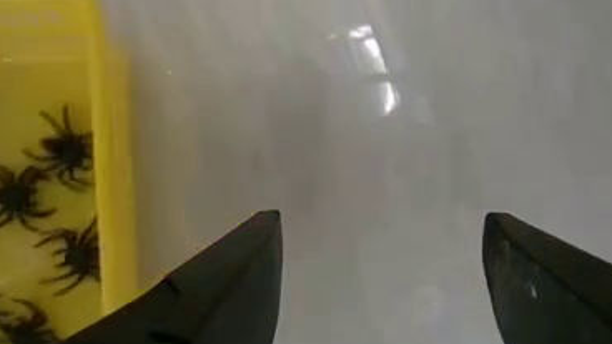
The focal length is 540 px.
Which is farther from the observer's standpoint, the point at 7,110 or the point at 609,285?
the point at 7,110

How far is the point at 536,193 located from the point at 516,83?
0.044 m

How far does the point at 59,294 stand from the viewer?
0.694ft

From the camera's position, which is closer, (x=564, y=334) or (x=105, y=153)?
(x=564, y=334)

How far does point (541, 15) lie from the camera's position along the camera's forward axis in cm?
19.9

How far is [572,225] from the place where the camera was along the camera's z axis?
209 mm

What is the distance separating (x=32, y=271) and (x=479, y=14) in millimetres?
196

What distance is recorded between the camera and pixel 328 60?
0.203 metres

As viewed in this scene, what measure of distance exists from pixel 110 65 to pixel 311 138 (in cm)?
7.7

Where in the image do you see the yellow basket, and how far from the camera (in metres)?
(115, 122), 0.165 metres

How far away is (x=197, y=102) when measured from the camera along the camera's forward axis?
0.675 feet

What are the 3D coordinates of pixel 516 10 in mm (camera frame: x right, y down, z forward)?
(81, -62, 199)

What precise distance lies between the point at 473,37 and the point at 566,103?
4.5cm

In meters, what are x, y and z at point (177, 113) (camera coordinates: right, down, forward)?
(-0.048, -0.022, 0.206)

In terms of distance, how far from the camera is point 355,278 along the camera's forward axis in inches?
8.39

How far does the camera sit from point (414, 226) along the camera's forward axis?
0.689ft

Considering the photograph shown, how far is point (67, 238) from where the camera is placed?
20.9 cm

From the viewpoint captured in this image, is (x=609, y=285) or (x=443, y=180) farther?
(x=443, y=180)
